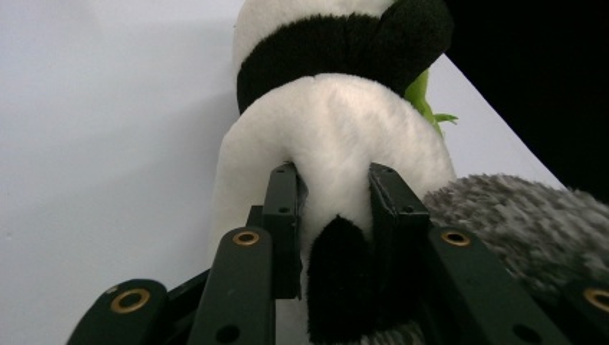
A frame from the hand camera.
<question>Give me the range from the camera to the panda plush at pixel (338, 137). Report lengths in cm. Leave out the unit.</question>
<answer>10.0</answer>
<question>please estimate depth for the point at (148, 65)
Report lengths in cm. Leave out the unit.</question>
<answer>22.7</answer>
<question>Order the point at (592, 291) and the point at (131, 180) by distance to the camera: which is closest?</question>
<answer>point at (592, 291)</answer>
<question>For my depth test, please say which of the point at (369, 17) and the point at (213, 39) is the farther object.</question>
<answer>point at (213, 39)</answer>
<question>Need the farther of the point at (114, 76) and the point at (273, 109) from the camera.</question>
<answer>point at (114, 76)</answer>
